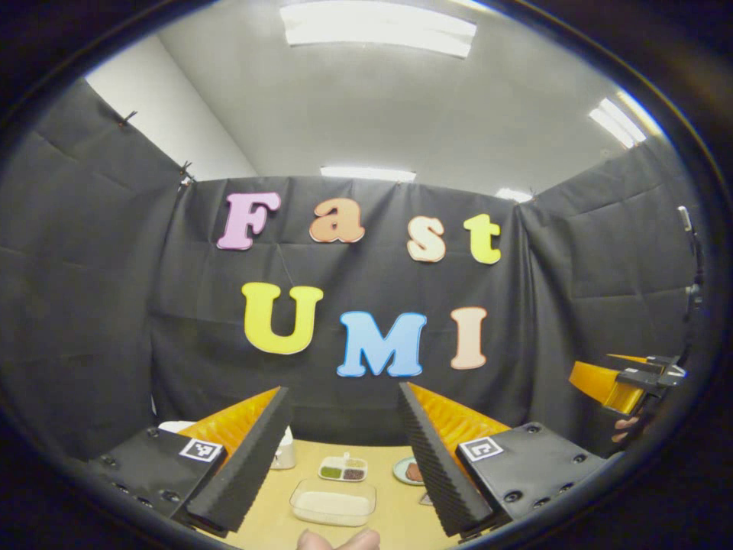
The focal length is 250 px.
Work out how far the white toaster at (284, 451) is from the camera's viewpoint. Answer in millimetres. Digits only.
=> 557
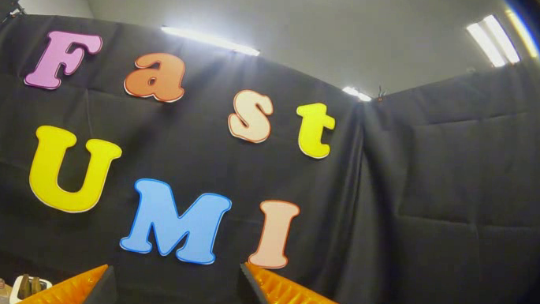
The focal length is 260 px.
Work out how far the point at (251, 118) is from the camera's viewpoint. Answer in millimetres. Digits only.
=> 992
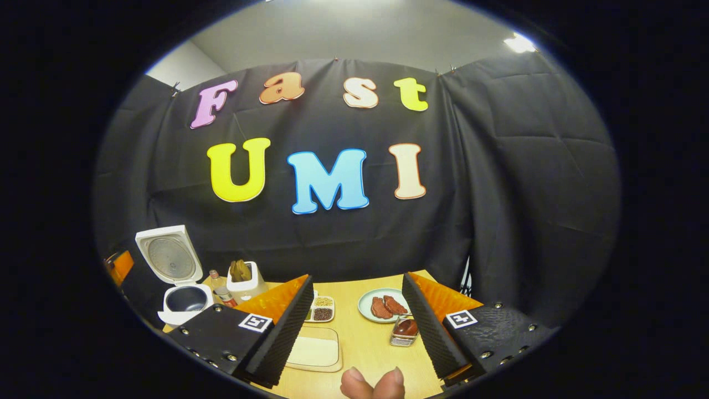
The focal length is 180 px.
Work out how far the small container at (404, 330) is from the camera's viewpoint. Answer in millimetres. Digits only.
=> 368
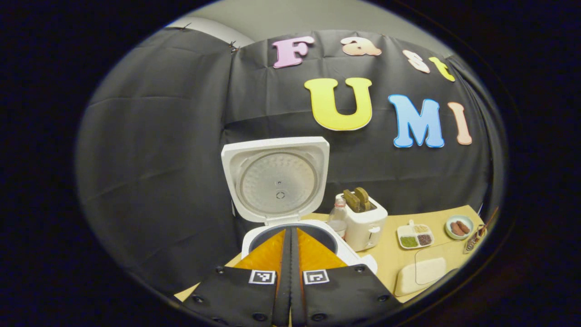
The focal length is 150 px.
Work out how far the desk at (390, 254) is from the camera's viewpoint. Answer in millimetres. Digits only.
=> 318
